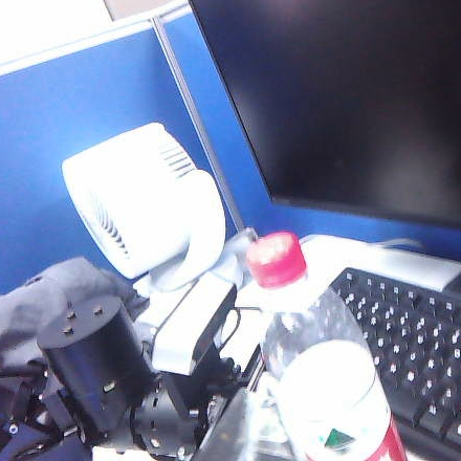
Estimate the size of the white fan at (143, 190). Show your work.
Actual size ≈ 24.4 cm
Edge pixels: (116, 136), (188, 281)
Size in the image = √((188 - 116)² + (281 - 136)²) = 162 px
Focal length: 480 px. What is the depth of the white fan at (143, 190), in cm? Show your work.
Depth = focal length × actual size / size in the image = 480 × 24.4 / 162 = 72.3 cm
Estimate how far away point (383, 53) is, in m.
0.361
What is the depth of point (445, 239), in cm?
60.6
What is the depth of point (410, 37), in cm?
33.8
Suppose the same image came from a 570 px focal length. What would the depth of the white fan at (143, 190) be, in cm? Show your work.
Depth = focal length × actual size / size in the image = 570 × 24.4 / 162 = 85.9 cm
